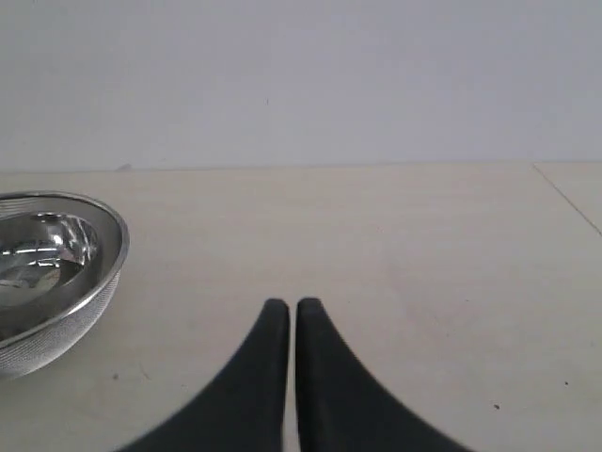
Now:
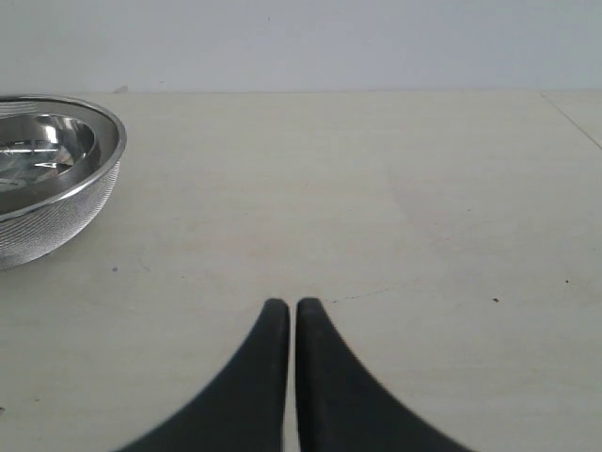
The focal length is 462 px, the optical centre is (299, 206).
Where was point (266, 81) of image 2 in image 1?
[264, 159]
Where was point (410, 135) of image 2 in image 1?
[405, 215]
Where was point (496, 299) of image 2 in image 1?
[496, 406]
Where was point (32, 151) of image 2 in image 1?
[36, 250]
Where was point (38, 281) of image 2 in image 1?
[39, 392]
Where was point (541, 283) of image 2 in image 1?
[540, 386]
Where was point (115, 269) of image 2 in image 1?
[115, 377]
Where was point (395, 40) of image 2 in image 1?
[388, 121]
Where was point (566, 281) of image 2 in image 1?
[565, 382]
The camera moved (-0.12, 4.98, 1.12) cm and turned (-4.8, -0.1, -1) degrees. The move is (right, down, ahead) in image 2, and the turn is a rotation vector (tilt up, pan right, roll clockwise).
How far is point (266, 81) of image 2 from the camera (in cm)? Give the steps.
Match in image 1: (264, 159)
Lens distortion: small
With the camera's turn undone = (264, 159) rotated by (4.8, 0.1, 1) degrees = (266, 119)
Parallax in y = 119 - 81 = 38 px
Pixels from centre = 119 - 206 = -87 px
Depth = (focal length × move down - pixels from centre × move ahead) / parallax = (462 × 4.98 - (-87) × 1.12) / 38 = (2300.76 - (-97.44)) / 38 = 2398.2 / 38 = 63.1 cm
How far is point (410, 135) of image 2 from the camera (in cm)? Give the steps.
Match in image 1: (405, 215)
Lens distortion: small
With the camera's turn undone = (405, 215) rotated by (4.8, 0.1, 1) degrees = (406, 178)
Parallax in y = 178 - 135 = 43 px
Pixels from centre = 178 - 206 = -28 px
Depth = (focal length × move down - pixels from centre × move ahead) / parallax = (462 × 4.98 - (-28) × 1.12) / 43 = (2300.76 - (-31.36)) / 43 = 2332.12 / 43 = 54.2 cm
